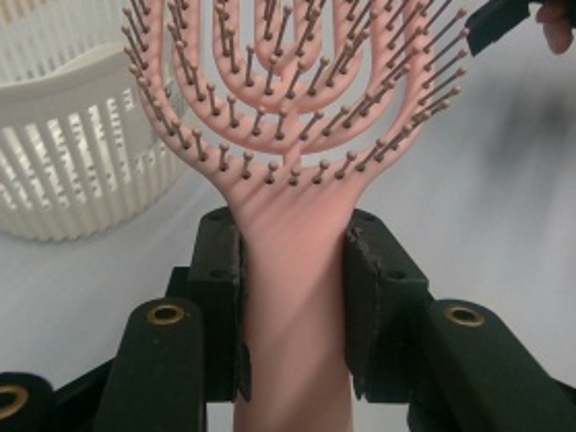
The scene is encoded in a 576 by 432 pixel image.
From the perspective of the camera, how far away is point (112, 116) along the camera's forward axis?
18.5 cm

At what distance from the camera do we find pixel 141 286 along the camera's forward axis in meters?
0.218

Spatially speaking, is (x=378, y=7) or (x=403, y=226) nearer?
(x=378, y=7)

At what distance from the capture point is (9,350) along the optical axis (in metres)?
0.190

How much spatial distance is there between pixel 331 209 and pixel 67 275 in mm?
177

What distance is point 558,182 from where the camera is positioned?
0.301m

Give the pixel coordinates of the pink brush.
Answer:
[296, 122]

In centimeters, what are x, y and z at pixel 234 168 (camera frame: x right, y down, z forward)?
(-1.1, -0.9, 8.8)

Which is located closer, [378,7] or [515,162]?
[378,7]

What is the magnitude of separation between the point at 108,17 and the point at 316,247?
265mm

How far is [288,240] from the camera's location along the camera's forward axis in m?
0.089

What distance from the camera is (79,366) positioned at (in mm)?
190

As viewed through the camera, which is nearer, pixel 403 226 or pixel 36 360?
pixel 36 360

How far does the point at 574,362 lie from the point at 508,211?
0.092 m

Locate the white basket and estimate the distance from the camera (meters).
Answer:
(15,143), 0.170 meters

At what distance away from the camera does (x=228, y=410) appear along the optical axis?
0.188 meters

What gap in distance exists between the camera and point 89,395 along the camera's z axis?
0.065m

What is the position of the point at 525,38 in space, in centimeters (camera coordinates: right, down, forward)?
(20.9, -15.7, 41.4)

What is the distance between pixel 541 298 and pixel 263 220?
0.692 feet
